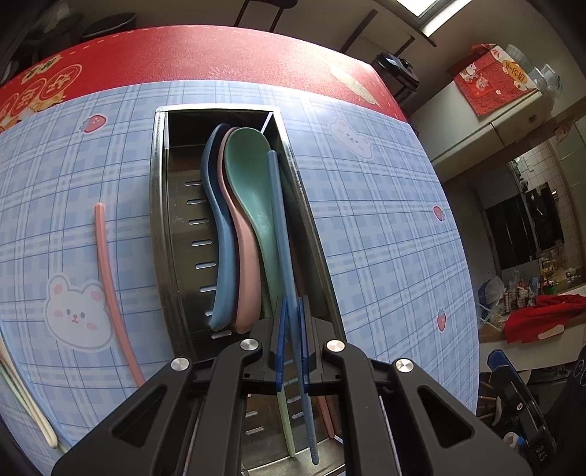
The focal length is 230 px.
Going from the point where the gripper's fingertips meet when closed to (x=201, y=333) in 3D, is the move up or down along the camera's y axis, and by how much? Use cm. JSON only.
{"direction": "down", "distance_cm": 2.4}

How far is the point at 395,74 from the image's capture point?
0.753m

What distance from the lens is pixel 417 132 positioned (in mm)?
1359

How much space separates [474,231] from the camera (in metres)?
2.028

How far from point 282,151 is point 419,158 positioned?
28.6 cm

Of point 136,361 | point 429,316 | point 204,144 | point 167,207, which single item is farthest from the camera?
point 429,316

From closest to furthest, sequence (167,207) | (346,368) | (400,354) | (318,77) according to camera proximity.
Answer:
(346,368) → (167,207) → (400,354) → (318,77)

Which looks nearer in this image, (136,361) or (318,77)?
(136,361)

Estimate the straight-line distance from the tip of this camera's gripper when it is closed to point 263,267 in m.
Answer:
0.028

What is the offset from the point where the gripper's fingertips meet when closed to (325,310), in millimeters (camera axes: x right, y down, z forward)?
(21, 5, 0)

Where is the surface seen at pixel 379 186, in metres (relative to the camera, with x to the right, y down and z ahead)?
(0.103, -0.066, 0.243)

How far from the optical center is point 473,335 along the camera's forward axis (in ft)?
0.847

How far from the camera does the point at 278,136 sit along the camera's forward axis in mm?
153

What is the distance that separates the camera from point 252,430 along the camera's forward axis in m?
0.120

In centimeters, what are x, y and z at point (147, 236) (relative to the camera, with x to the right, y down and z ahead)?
(-9.9, -0.5, 13.3)

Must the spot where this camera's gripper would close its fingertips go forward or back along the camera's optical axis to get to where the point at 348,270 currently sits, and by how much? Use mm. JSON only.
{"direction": "forward", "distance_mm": 61}

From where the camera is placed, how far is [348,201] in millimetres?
214

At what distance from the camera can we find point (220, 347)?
13.2cm

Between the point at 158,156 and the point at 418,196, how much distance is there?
306mm

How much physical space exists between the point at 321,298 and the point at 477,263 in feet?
8.777

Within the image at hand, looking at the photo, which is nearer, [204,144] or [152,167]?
[152,167]

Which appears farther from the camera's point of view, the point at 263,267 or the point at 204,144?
the point at 204,144

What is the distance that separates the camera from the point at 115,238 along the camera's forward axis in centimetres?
12.2

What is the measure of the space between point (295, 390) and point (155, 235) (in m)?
0.140

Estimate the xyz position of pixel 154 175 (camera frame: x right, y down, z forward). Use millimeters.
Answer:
(-78, -38, 108)

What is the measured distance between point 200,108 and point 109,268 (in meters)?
0.128

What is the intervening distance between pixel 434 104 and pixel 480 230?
190.7 cm
